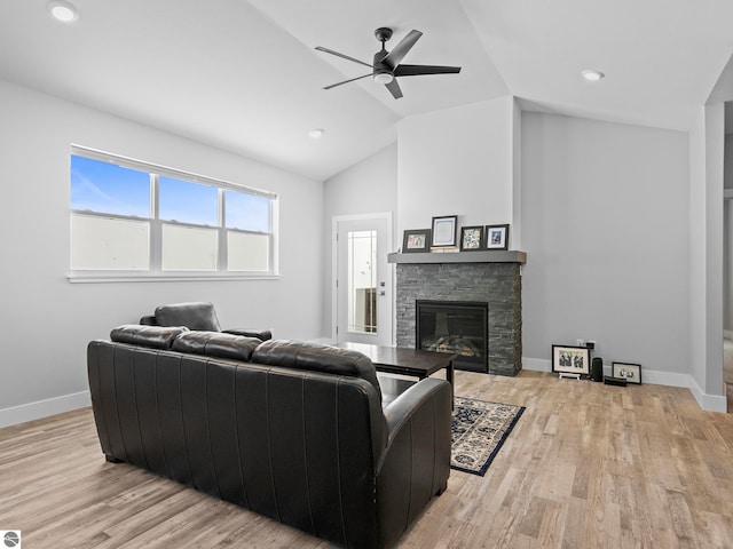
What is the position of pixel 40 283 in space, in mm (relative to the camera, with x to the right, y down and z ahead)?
(-2632, 69, 3559)

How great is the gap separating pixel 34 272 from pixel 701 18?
4975 millimetres

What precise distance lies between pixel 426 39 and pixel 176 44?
2.00 metres

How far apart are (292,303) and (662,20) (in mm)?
5028

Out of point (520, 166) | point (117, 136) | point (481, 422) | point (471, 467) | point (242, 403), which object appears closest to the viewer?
point (242, 403)

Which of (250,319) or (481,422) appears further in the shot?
(250,319)

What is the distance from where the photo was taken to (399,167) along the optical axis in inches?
222

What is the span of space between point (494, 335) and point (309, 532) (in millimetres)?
3529

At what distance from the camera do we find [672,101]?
3797mm

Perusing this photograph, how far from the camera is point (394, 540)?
1.81 m

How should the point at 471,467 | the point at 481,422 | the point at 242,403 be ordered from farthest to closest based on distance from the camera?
the point at 481,422 > the point at 471,467 > the point at 242,403

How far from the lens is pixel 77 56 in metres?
3.29

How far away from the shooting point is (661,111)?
4062mm

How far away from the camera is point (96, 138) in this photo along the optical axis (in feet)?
13.0

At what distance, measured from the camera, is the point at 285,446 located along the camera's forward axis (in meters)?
1.83

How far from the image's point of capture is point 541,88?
4355 mm

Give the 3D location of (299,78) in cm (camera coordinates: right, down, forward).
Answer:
(-64, -188, 423)

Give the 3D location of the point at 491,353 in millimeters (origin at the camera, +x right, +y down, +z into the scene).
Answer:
(1413, 897, 4965)

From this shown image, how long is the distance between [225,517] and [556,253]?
4.33 m

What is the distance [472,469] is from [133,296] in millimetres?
3455

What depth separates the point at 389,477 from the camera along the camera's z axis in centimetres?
171

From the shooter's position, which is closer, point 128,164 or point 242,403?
point 242,403

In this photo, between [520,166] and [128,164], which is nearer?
[128,164]
